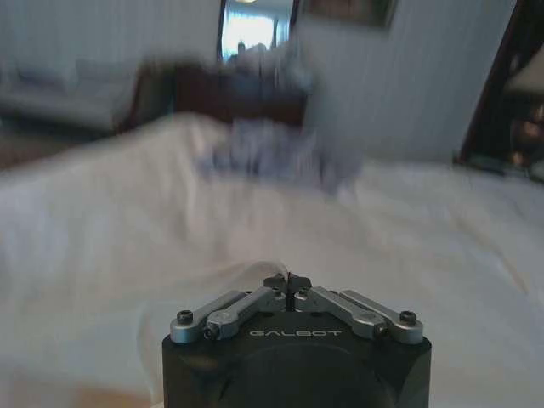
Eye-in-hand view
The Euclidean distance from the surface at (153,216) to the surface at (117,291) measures 21.1 cm.
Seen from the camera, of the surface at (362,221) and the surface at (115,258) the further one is the surface at (362,221).
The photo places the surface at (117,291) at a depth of 42.0 cm.
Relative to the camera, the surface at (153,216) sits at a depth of 61.0 cm.
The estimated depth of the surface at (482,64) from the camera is 294.6 cm.
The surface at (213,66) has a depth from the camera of 277.0 cm.
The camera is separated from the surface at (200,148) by 115.9 cm.
